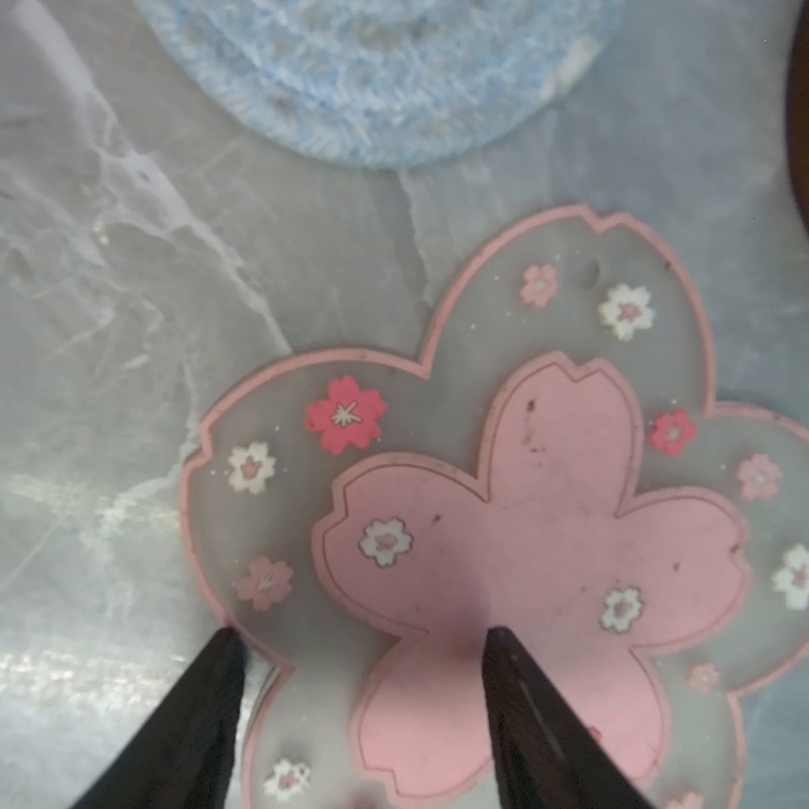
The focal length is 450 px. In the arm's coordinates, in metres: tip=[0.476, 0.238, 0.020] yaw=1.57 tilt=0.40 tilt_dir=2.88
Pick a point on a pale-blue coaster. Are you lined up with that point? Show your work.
Pale-blue coaster: pixel (375, 78)
Spot straight below the gripper: (365, 638)
Offset right in the image ≈ 0.001 m
Offset up in the image ≈ 0.107 m
Image right, in the arm's axes = (cos(yaw), sin(yaw)) = (cos(1.57), sin(1.57)) = (0.001, 1.000)
Image up, in the arm's axes = (-sin(yaw), cos(yaw)) = (-1.000, 0.001)
Move = offset right · image right + offset up · image up = 0.001 · (0.001, 1.000) + 0.107 · (-1.000, 0.001) = (-0.107, 0.001) m
New position = tip + move = (0.476, 0.238) + (-0.107, 0.001) = (0.369, 0.239) m
Length of the move = √((-0.107)² + 0.001²) = 0.107 m
Lined up (within 0.02 m)? 0.107 ≥ 0.02, so no
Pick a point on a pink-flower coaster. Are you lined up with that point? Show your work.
Pink-flower coaster: pixel (536, 533)
Spot straight below the gripper: (365, 638)
Offset right in the image ≈ 0.038 m
Offset up in the image ≈ 0.021 m
Image right, in the arm's axes = (cos(yaw), sin(yaw)) = (cos(1.57), sin(1.57)) = (0.001, 1.000)
Image up, in the arm's axes = (-sin(yaw), cos(yaw)) = (-1.000, 0.001)
Move = offset right · image right + offset up · image up = 0.038 · (0.001, 1.000) + 0.021 · (-1.000, 0.001) = (-0.021, 0.038) m
New position = tip + move = (0.476, 0.238) + (-0.021, 0.038) = (0.455, 0.276) m
Length of the move = √((-0.021)² + 0.038²) = 0.043 m
Lined up (within 0.02 m)? 0.043 ≥ 0.02, so no
